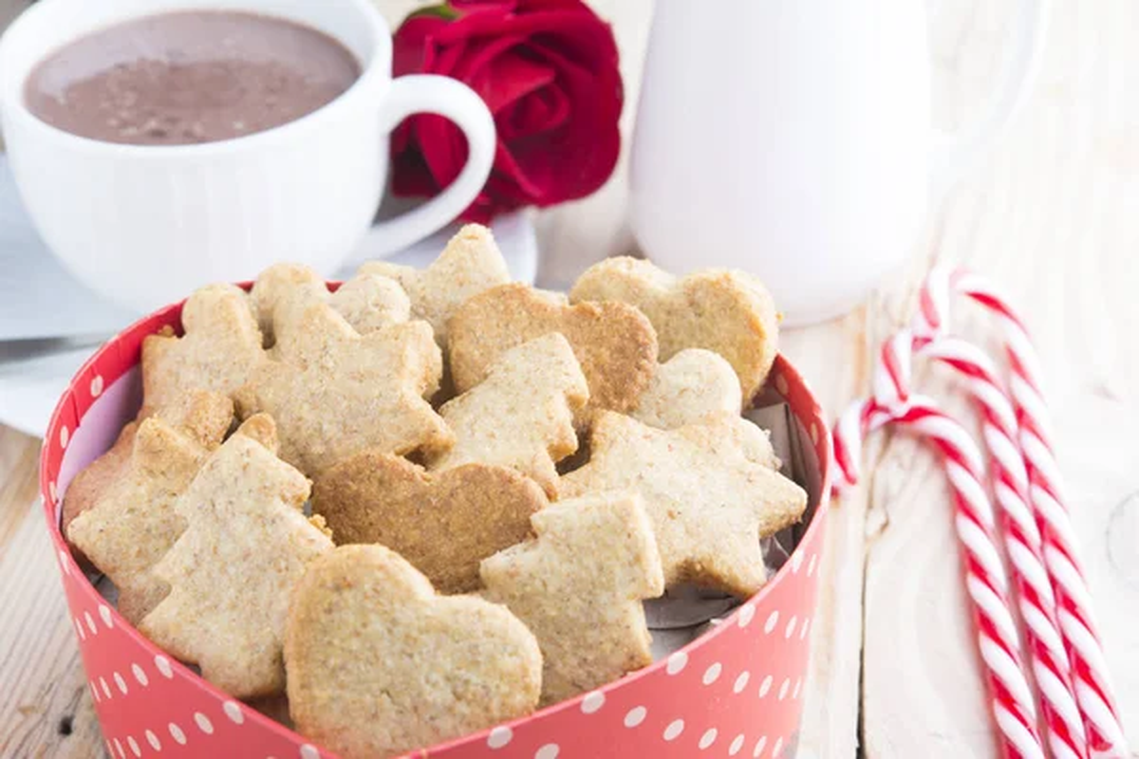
- Is it the case that the heart-shaped cookie @ (428, 513) is closer to the camera than the candy cane @ (1043, 499)?
- Yes.
- Which is nearer to us in this shot, the spot at pixel (1101, 560) or the spot at pixel (492, 369)?
- The spot at pixel (492, 369).
- How far does the heart-shaped cookie @ (428, 513) sit from the candy cane @ (1043, 499) in cm?
- About 20.0 centimetres.
- The spot at pixel (864, 209) is how far from the camera in cm?
- About 61.9 centimetres.
- How far is the spot at pixel (1119, 274) from where the picture was taken in cm?
- About 68.3 centimetres.
- What is the direct line distance between the spot at pixel (864, 209) and the spot at pixel (1101, 560) in cm?
- About 11.8 centimetres.
